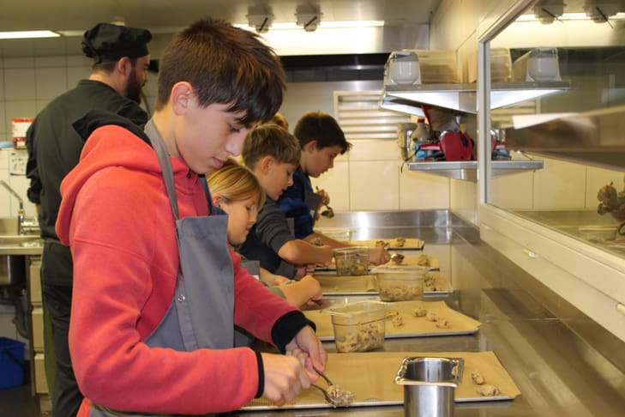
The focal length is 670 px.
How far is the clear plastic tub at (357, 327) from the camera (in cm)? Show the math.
Endpoints: (327, 311), (387, 311)
Real span ≈ 12.3 cm
Span in the image = 387 − 327 = 60 px
Distance from the camera = focal length × real span / span in the image = 670 × 12.3 / 60 = 137.3 cm
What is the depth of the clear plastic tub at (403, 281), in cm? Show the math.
Endpoints: (371, 270), (428, 270)
Real span ≈ 15.4 cm
Span in the image = 428 − 371 = 57 px
Distance from the camera = focal length × real span / span in the image = 670 × 15.4 / 57 = 181.0 cm
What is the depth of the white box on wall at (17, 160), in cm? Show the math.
Endpoints: (18, 149), (18, 175)
Real span ≈ 15.9 cm
Span in the image = 175 − 149 = 26 px
Distance from the camera = focal length × real span / span in the image = 670 × 15.9 / 26 = 409.7 cm
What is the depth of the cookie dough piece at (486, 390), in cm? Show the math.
Endpoints: (476, 391), (499, 391)
Real span ≈ 3.8 cm
Span in the image = 499 − 476 = 23 px
Distance from the camera = focal length × real span / span in the image = 670 × 3.8 / 23 = 110.7 cm
